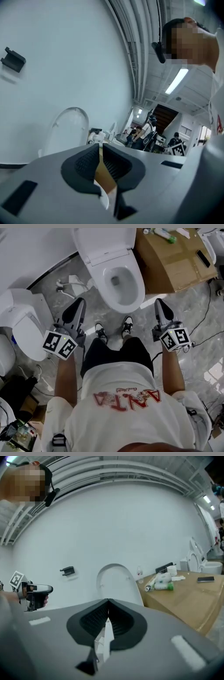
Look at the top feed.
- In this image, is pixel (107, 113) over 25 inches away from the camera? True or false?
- True
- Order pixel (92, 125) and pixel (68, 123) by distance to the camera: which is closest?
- Pixel (68, 123)
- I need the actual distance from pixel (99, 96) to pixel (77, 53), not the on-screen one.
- 27 inches
